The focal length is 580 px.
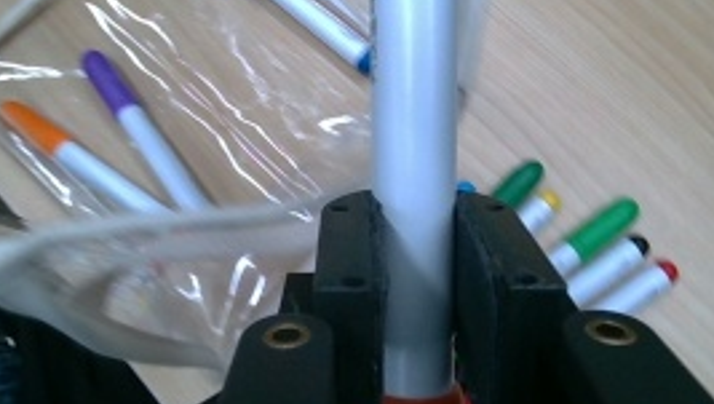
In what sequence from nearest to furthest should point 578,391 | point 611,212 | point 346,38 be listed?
point 578,391
point 611,212
point 346,38

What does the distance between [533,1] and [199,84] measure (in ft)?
0.699

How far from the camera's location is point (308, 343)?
0.243ft

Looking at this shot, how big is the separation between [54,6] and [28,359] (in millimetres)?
218

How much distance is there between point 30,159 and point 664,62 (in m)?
0.379

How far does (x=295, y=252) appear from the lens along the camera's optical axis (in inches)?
12.53

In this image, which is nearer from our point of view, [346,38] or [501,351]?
[501,351]

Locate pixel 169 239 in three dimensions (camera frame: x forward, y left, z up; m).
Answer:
(0.315, 0.101, -0.020)

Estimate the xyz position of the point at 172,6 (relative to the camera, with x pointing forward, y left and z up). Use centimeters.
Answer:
(35.9, 11.4, 12.1)

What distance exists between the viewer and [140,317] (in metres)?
0.308

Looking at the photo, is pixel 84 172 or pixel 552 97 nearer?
pixel 84 172

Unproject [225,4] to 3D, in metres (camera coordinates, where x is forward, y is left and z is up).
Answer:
(0.359, 0.081, 0.123)

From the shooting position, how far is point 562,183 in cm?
33.1

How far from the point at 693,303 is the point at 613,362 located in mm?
290

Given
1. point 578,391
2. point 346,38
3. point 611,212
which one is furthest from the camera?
point 346,38

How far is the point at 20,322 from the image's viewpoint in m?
0.367

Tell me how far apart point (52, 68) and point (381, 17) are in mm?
303

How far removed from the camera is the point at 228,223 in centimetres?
32.1

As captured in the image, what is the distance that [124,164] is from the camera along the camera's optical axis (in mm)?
331

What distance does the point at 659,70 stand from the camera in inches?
13.80

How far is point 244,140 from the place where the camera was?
0.335 meters

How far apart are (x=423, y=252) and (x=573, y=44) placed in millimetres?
292
